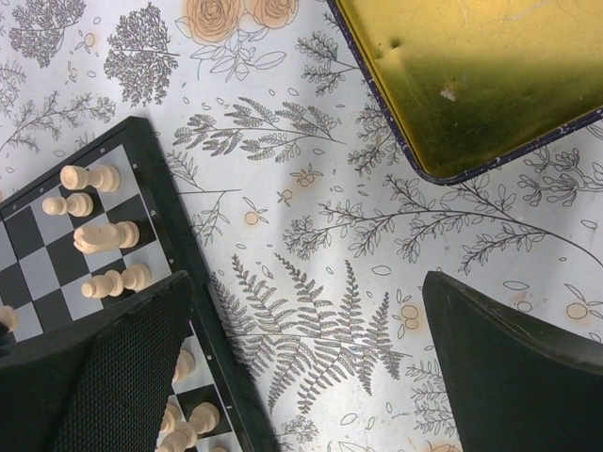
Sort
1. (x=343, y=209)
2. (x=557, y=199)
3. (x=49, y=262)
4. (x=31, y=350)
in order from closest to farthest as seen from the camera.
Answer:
(x=31, y=350)
(x=557, y=199)
(x=343, y=209)
(x=49, y=262)

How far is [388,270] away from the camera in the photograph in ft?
0.722

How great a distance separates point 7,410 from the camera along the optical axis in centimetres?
6.0

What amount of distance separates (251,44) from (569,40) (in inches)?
6.37

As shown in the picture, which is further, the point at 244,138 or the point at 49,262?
the point at 49,262

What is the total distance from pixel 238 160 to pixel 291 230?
0.175ft

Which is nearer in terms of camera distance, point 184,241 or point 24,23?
point 184,241

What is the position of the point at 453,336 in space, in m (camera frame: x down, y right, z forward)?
(0.033, 0.045, 0.118)

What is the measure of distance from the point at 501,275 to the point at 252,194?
5.68 inches

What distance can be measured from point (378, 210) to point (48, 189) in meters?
0.227

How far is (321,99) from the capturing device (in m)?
0.225

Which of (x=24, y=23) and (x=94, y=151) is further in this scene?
(x=24, y=23)

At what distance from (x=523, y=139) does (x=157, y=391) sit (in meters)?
0.184

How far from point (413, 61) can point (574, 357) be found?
6.72 inches

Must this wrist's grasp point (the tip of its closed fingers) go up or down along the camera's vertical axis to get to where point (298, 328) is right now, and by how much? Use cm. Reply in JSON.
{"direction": "down", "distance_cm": 4.1}

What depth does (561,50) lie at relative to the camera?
179 millimetres

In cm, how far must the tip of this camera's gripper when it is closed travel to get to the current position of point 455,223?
9.7

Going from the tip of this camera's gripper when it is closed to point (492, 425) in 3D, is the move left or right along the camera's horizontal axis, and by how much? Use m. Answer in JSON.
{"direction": "right", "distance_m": 0.042}

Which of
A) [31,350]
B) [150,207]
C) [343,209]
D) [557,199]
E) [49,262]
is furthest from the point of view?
[49,262]

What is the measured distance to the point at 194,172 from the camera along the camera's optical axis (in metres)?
0.260

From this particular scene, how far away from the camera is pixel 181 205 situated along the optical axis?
0.862 ft

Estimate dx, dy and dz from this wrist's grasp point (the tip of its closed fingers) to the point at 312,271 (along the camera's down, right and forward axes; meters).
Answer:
(0.006, 0.004, 0.088)

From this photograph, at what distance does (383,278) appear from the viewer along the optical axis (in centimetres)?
22.2

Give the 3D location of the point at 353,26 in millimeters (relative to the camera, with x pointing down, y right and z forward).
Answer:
(-104, 27, 212)

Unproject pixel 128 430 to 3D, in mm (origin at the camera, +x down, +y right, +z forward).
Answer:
(50, -42, 99)

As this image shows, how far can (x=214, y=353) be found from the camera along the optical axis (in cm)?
24.6

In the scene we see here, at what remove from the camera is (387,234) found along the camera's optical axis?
8.61 inches
